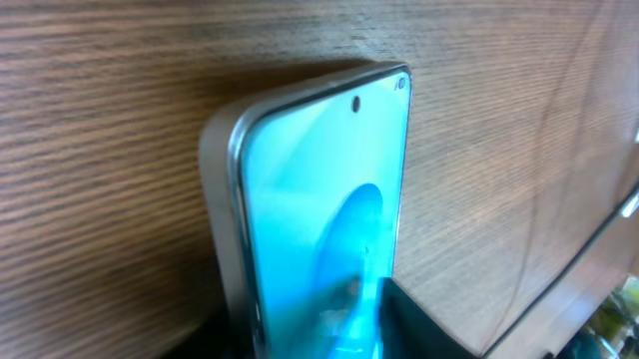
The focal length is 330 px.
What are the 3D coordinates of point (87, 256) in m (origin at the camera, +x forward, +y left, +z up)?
(0.069, 0.050, -0.016)

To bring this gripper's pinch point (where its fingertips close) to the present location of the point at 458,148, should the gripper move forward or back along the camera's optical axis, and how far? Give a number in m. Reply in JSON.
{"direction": "forward", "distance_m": 0.042}

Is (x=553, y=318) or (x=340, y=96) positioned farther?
(x=553, y=318)

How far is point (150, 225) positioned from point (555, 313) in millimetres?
487

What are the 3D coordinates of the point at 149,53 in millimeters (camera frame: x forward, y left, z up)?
(62, 33, 25)

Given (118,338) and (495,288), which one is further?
(495,288)

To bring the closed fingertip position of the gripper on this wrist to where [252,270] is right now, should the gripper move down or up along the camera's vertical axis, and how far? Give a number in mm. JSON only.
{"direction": "up", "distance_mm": 18}

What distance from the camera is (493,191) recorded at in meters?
0.171

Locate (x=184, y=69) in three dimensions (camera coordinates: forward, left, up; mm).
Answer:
(67, 28, 23)

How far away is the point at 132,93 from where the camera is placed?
6.3 centimetres

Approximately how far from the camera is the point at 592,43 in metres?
0.178

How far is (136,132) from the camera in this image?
6.6 cm

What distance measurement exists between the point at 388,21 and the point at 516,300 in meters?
0.276

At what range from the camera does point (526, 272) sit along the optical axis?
0.260 m

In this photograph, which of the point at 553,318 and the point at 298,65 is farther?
the point at 553,318

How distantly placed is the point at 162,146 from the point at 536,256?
0.293 meters

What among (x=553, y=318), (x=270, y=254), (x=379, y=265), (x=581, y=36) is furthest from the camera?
(x=553, y=318)

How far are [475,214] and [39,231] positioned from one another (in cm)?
17.3

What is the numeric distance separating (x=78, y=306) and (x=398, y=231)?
4.12 inches

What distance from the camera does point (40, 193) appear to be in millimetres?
60

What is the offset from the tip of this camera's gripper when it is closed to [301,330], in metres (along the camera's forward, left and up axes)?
(-0.021, 0.003, -0.001)

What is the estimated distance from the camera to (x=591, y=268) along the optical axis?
428 mm

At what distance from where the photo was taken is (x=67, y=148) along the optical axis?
0.198 feet

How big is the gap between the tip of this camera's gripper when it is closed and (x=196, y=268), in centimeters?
3.5

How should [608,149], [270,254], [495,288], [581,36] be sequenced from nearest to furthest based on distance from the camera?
[270,254] < [581,36] < [495,288] < [608,149]

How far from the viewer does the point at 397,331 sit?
2.82 inches
